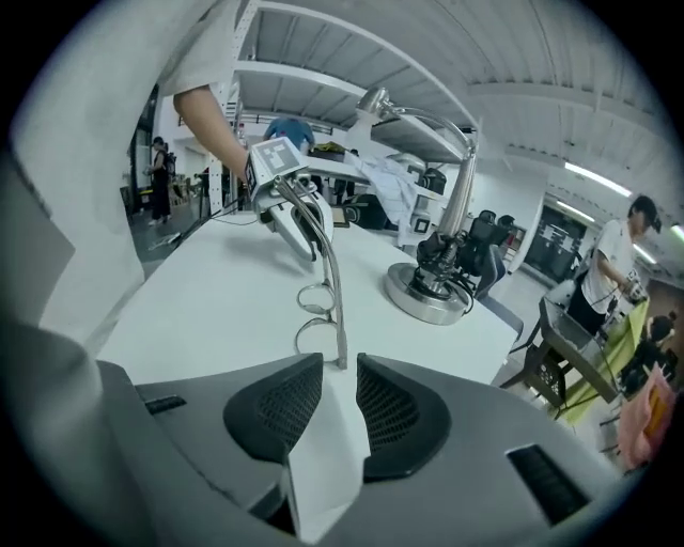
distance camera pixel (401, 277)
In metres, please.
0.259 m.
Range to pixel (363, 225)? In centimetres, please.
120.2 cm.
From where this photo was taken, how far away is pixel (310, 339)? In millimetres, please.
165 mm.
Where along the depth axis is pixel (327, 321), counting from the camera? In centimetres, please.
19.1 cm.
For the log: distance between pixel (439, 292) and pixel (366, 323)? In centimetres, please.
12.8 cm.
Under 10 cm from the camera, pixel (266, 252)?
No.
